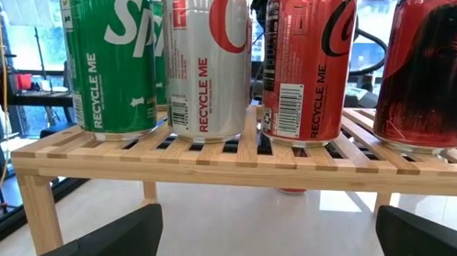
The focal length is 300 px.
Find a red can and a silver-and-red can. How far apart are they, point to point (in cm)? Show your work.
Red can: at (310, 23), depth ≈ 20.0 cm
Silver-and-red can: at (208, 26), depth ≈ 20.4 cm
Offset in the image plane ≈ 6.9 cm
Depth offset = 20.4 - 20.0 = 0.4 cm
Total distance = sqrt(offset in the image plane^2 + depth offset^2) = sqrt(6.9^2 + 0.4^2) = 6.9 cm
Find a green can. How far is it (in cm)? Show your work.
Location: (108, 23)
Edges: (71, 71), (154, 66)
Apparent span = sqrt((154 - 71)^2 + (71 - 66)^2) = 83 px
True span ≈ 6.1 cm
Depth = focal length * true span / apparent span = 300 * 6.1 / 83 = 22.0 cm
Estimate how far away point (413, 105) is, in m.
0.22
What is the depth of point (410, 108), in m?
0.22
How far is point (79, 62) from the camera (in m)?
0.21
